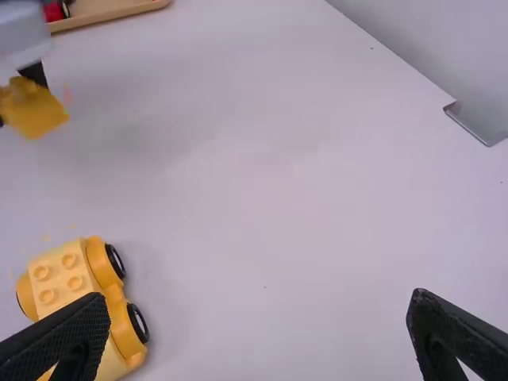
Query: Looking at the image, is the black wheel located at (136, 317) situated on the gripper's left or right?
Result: Left.
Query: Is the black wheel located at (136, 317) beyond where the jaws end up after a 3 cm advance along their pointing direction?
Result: Yes.
